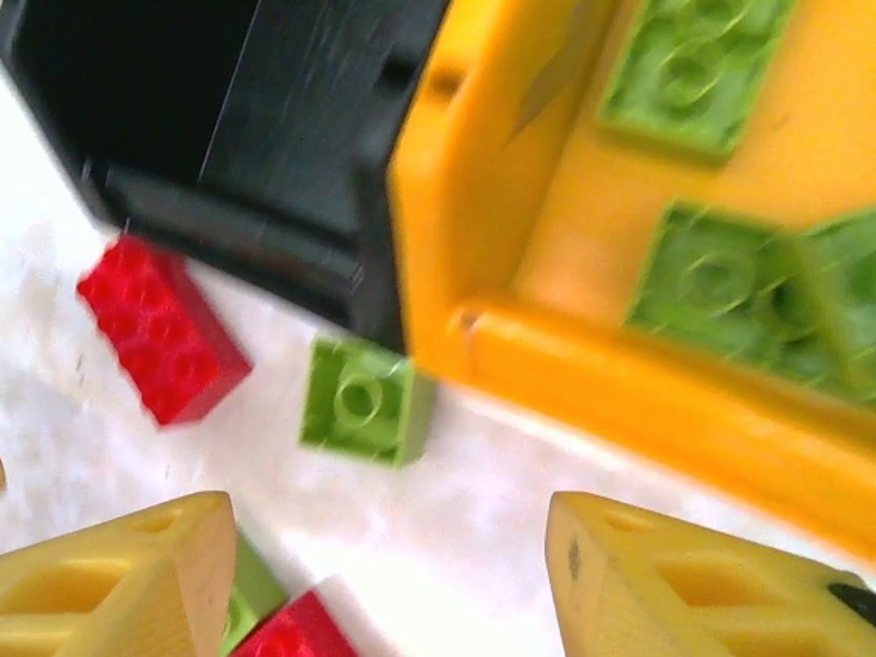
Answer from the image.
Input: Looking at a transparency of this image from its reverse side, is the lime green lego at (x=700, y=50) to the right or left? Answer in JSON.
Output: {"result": "left"}
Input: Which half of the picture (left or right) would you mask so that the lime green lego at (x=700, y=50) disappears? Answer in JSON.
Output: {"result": "right"}
